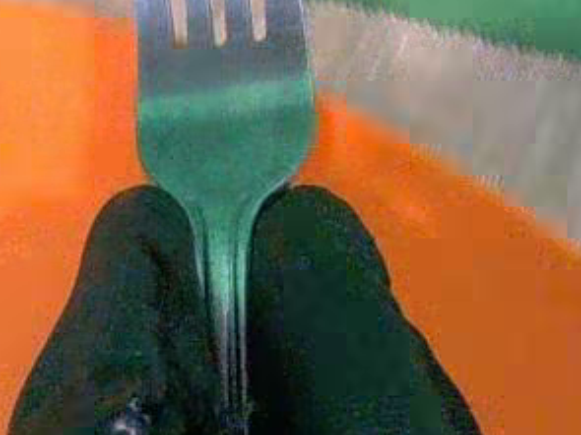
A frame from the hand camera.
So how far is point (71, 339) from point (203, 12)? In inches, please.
around 2.1 inches

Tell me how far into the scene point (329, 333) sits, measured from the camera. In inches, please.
around 2.7 inches

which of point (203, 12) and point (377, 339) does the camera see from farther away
point (203, 12)

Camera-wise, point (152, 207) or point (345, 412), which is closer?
point (345, 412)

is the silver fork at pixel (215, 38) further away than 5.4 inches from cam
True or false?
false

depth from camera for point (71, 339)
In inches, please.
around 2.7 inches

